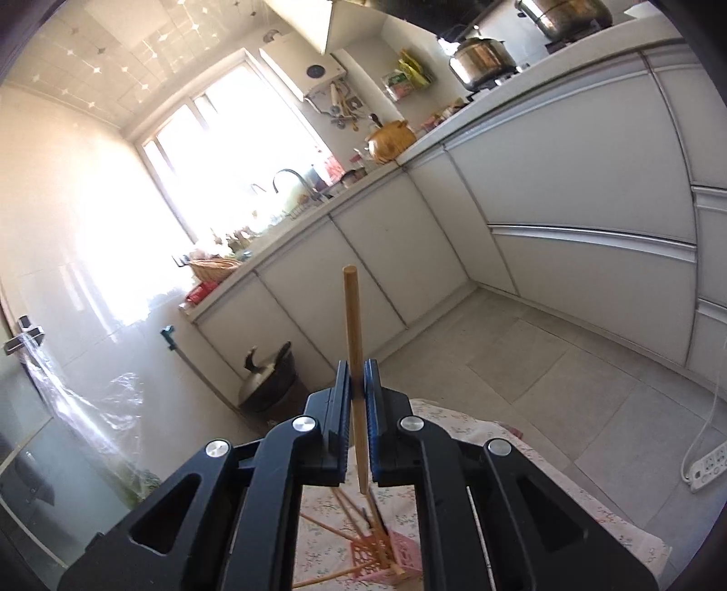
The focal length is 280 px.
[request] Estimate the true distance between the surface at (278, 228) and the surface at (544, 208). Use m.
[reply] around 1.46 metres
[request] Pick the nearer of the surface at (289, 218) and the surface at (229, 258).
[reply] the surface at (229, 258)
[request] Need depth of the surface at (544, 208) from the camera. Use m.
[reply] around 0.57 metres
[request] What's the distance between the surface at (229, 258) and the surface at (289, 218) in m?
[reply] around 0.46 metres
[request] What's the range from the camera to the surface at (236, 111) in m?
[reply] around 1.48 metres
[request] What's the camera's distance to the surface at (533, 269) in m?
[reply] around 0.78 metres
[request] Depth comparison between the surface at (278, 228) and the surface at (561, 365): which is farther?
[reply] the surface at (278, 228)
